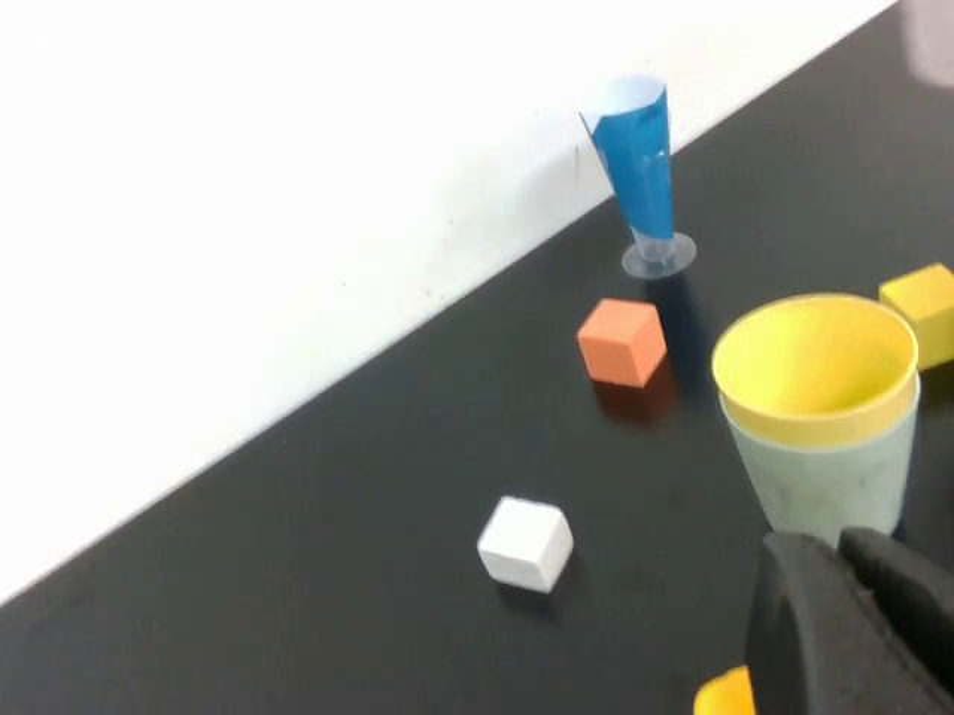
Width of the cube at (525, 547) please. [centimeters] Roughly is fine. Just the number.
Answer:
4
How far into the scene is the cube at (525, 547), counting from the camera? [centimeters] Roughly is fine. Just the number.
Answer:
44
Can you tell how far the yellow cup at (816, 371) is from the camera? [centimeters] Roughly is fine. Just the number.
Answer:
40
